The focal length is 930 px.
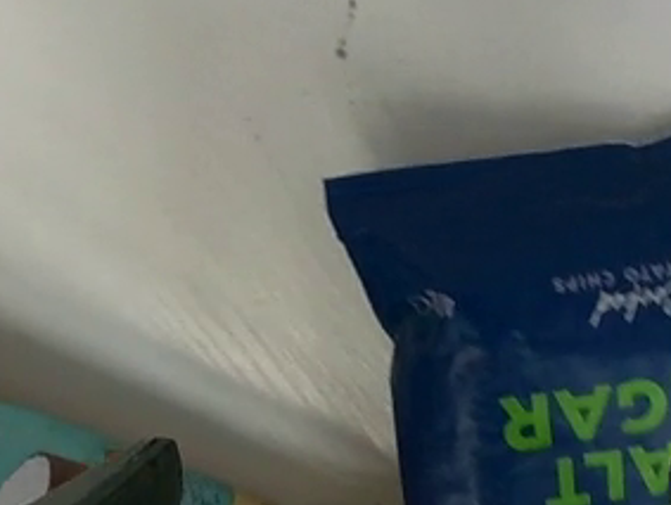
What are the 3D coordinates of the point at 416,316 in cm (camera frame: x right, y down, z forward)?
(1.8, 1.4, 20.5)

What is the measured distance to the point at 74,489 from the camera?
0.122 m

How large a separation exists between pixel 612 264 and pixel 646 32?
0.056 metres

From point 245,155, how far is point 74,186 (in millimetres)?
44

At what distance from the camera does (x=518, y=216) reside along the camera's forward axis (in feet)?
0.662

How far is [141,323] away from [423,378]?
8.1 cm

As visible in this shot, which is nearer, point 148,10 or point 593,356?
point 593,356

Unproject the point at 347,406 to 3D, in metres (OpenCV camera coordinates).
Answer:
(0.003, 0.041, 0.244)

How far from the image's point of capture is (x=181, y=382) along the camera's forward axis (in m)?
0.248

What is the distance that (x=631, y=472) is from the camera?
0.202 m

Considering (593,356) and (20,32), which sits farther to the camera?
(20,32)

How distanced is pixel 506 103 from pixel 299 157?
2.01 inches

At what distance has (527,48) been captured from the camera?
8.50 inches

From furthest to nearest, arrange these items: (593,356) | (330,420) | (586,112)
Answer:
(330,420), (586,112), (593,356)

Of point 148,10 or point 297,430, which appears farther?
point 297,430

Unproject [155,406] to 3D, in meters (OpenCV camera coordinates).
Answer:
(-0.048, 0.041, 0.251)

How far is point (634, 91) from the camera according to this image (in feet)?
0.705

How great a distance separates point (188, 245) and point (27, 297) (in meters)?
0.046

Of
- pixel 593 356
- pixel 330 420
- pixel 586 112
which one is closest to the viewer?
pixel 593 356

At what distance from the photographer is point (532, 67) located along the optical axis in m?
0.217

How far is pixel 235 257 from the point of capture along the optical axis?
0.780ft

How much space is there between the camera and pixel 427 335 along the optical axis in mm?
203

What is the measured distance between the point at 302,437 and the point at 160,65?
0.329 feet
